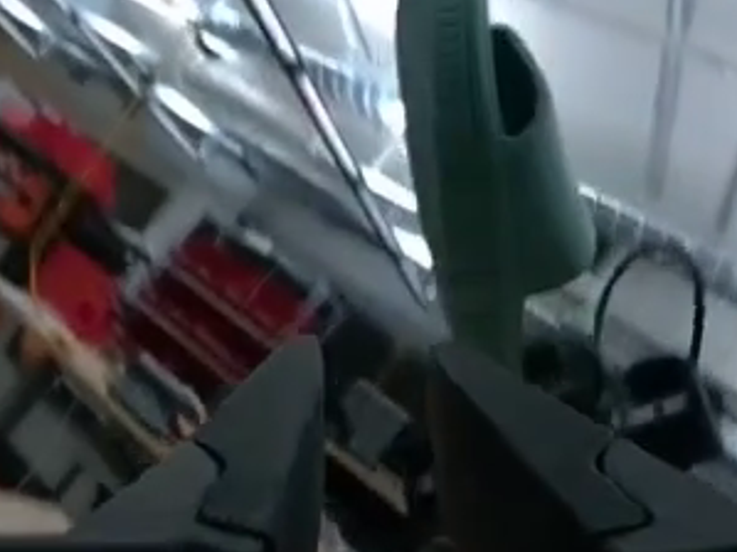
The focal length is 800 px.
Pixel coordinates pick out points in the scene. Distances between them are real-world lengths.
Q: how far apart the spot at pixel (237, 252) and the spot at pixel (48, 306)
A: 2.71 metres
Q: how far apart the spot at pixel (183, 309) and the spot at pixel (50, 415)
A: 2.23 metres
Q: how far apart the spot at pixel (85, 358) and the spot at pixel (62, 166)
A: 0.79 metres
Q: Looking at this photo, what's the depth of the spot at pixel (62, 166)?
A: 2.90 metres
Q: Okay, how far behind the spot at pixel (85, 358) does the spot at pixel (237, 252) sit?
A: 2.94 metres
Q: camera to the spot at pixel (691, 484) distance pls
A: 0.07 metres
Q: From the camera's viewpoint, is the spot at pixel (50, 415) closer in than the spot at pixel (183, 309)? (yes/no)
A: Yes
